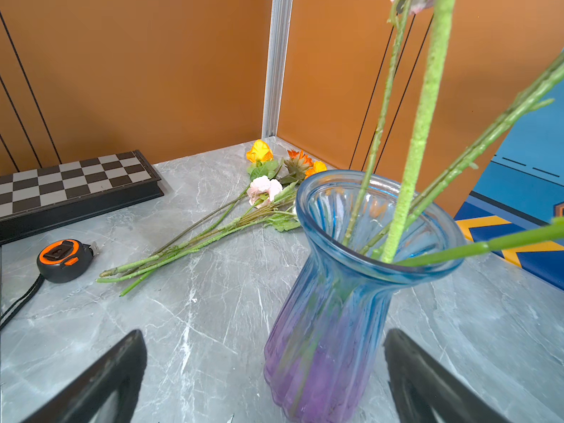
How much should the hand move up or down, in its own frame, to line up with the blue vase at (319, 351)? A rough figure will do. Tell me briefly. 9 centimeters down.
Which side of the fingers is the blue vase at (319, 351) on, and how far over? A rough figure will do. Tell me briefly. I'd say 4 centimeters to the right.
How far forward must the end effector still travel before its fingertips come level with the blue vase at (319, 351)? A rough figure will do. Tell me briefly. The blue vase at (319, 351) is 6 centimeters ahead.
